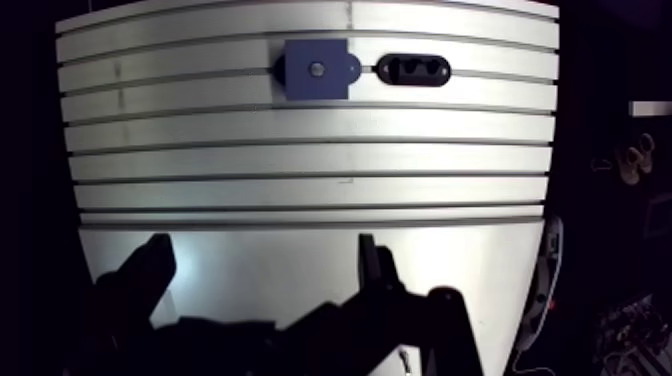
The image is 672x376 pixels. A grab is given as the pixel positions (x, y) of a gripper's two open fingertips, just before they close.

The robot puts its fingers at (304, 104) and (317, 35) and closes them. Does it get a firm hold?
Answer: Yes

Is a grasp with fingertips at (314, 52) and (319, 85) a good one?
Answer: No

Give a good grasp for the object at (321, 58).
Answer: [[281, 70], [353, 69]]

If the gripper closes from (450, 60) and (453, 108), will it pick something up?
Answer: No

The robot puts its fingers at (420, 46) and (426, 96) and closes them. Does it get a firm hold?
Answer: Yes

